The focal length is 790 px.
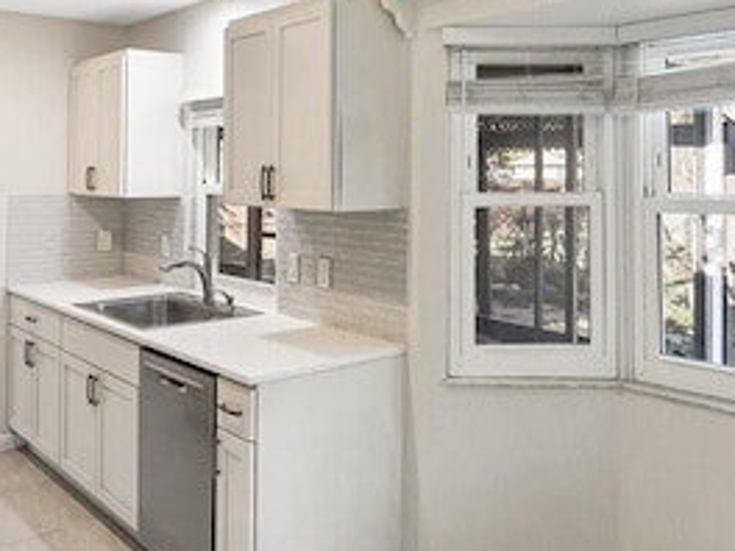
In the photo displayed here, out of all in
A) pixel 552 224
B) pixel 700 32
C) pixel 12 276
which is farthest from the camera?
pixel 12 276

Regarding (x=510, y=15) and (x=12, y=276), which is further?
(x=12, y=276)

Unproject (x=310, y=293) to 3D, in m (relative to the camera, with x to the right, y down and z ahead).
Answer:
(-0.23, 0.06, 3.42)

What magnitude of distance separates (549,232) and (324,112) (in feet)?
2.98

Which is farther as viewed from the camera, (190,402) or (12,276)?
(12,276)

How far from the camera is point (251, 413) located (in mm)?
2577

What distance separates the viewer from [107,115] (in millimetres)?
4189

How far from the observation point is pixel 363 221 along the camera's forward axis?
313 cm

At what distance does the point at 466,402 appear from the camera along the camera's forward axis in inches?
112

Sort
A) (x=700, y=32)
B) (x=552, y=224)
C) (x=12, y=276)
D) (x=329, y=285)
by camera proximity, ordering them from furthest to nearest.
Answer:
(x=12, y=276) → (x=329, y=285) → (x=552, y=224) → (x=700, y=32)

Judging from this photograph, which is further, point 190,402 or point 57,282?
point 57,282

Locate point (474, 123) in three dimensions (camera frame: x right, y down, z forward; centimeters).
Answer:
(39, -56, 280)

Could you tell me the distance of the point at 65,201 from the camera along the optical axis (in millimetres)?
4618

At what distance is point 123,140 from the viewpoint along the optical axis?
4079 mm

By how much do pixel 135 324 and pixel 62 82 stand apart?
1791 millimetres

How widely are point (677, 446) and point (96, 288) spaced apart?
10.1 feet

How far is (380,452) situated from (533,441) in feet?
1.77

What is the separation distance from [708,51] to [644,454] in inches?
53.3

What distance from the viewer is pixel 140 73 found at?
4.07m

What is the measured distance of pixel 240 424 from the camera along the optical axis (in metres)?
2.63

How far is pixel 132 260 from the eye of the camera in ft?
15.7

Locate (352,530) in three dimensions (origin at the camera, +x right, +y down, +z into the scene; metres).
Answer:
(-0.04, 0.85, 2.85)

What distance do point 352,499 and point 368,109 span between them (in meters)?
1.35
